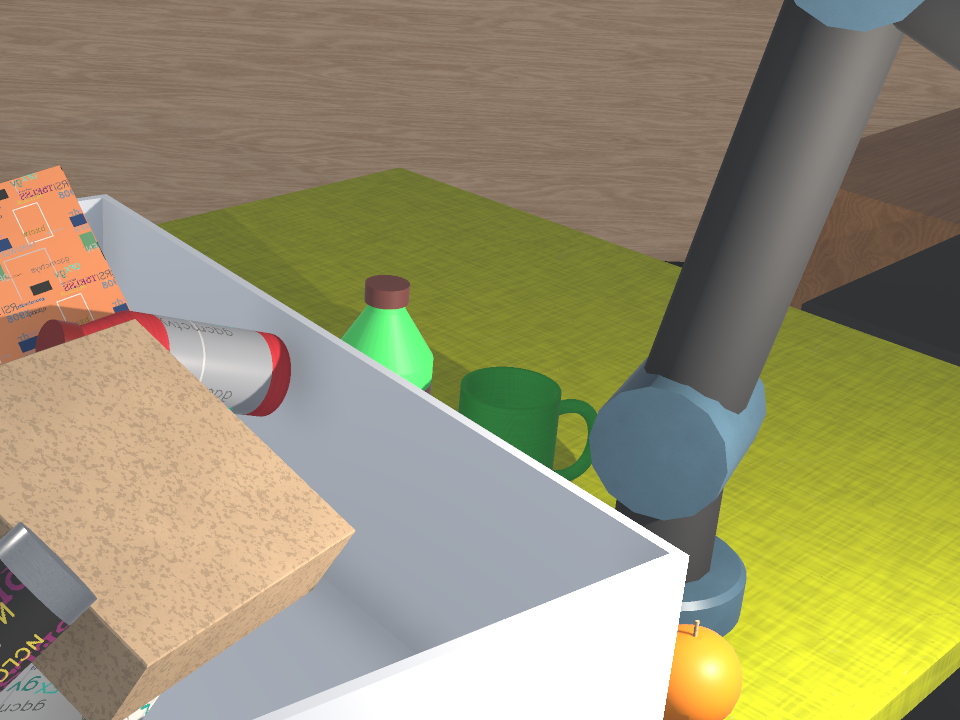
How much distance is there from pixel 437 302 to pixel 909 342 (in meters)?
0.548

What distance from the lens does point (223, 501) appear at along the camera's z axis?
0.744 m

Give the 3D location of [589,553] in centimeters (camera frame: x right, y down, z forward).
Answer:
(5.6, 9.9, 77.5)

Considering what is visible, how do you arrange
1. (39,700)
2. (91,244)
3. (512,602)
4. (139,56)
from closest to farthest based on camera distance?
(39,700)
(512,602)
(91,244)
(139,56)

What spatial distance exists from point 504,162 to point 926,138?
1.072m

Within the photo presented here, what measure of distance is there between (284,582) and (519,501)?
0.142m

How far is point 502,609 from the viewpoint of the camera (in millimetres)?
843

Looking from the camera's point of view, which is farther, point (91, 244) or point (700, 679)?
point (91, 244)

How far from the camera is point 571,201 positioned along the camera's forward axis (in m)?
3.841

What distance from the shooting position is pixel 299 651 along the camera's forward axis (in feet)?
2.999

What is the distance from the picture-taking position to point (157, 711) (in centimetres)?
85.1

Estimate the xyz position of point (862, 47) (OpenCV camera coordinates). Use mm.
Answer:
(201, -164, 798)

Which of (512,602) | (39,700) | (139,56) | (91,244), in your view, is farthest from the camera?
(139,56)

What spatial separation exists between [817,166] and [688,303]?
11.1cm

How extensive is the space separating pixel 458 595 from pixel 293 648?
115 mm

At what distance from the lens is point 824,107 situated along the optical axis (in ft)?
2.668

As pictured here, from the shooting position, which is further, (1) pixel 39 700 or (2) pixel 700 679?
(2) pixel 700 679

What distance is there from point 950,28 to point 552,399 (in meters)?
0.413

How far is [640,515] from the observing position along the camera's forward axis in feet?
3.101

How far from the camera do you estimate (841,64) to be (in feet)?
2.630

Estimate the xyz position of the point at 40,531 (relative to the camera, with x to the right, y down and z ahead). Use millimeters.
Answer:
(-191, 75, 663)

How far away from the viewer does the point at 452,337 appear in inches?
54.20

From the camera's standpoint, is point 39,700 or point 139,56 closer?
point 39,700
